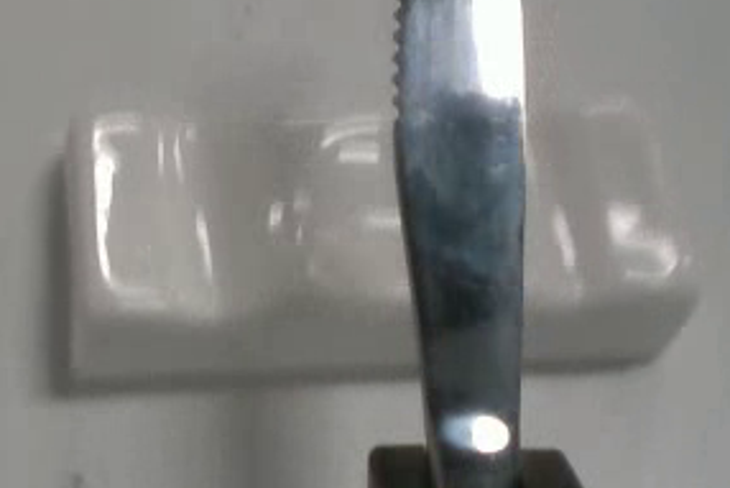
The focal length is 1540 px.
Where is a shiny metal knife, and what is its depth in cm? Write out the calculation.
Position in the image: (460, 70)
Endpoints: (396, 130), (521, 130)
Span in the image = 521 − 396 = 125 px
True span ≈ 1.4 cm
Depth = focal length × true span / span in the image = 1540 × 1.4 / 125 = 17.2 cm
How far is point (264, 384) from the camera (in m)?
0.267
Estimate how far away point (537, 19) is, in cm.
30.1
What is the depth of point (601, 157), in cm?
26.7
